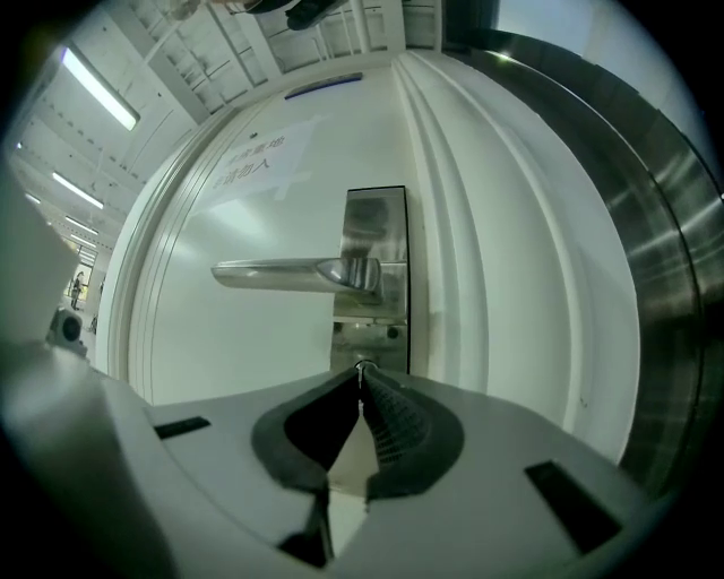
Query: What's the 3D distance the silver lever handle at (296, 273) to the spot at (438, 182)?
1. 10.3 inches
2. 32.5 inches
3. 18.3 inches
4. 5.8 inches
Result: 4. 5.8 inches
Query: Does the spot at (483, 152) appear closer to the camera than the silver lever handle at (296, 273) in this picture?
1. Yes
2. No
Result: 2. No
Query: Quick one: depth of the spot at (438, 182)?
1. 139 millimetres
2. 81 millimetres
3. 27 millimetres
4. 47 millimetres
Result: 1. 139 millimetres
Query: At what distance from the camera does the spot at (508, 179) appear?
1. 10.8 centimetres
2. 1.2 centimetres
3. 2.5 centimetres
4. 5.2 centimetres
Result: 1. 10.8 centimetres
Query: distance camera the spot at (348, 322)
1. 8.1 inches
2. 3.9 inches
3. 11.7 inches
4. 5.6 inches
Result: 4. 5.6 inches
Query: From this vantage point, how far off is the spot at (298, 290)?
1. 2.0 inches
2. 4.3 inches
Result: 2. 4.3 inches
